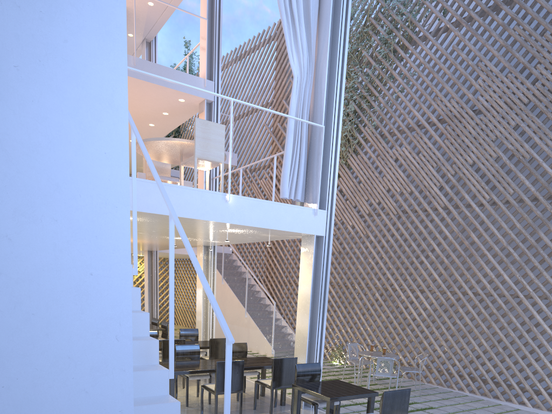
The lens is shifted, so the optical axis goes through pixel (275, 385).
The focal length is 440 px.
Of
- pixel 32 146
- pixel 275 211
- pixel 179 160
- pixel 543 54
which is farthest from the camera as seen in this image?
pixel 543 54

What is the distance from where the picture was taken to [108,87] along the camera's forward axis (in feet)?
1.77

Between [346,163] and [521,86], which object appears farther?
[346,163]

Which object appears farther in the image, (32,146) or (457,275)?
(457,275)

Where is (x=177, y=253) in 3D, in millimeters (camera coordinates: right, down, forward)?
(-1422, -1912, 6412)

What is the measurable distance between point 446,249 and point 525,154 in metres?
0.93

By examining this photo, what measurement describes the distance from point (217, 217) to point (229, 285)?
3584 mm

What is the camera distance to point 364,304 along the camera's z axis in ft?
16.6

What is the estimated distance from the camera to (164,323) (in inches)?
193

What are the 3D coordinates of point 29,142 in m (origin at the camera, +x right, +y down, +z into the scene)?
(-0.28, -0.28, 0.51)

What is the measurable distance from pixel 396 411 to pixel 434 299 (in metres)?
2.49

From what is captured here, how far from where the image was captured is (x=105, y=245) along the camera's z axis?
22.7 inches

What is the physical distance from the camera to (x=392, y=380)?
449cm

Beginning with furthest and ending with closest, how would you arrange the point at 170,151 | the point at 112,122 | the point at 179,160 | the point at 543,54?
the point at 543,54 > the point at 179,160 > the point at 170,151 > the point at 112,122

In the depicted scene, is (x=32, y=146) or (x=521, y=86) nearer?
(x=32, y=146)

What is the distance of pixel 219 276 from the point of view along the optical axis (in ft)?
20.4

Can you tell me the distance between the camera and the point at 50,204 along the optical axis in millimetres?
534

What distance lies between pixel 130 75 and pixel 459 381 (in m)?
4.00

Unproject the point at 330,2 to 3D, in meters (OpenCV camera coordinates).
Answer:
(0.33, -2.33, 2.70)

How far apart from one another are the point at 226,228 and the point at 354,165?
270cm

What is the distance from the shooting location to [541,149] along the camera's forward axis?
139 inches

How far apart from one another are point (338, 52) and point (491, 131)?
1780 mm

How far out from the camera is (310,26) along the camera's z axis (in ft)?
9.07
